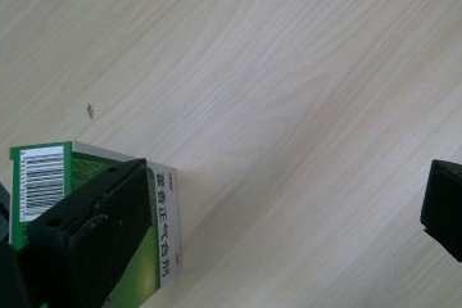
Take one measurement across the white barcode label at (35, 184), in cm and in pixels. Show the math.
Actual size ≈ 1.9 cm
Opposite edges: (21, 184), (63, 184)
Size in the image = 63 − 21 = 42 px
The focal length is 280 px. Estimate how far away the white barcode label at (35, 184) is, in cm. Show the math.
Distance = focal length × actual size ÷ size in the image = 280 × 1.9 ÷ 42 = 12.7 cm
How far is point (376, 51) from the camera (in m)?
0.264
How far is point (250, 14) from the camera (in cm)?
27.8
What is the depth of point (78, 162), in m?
0.126
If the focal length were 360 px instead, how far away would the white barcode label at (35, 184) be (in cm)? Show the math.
Distance = focal length × actual size ÷ size in the image = 360 × 1.9 ÷ 42 = 16.3 cm
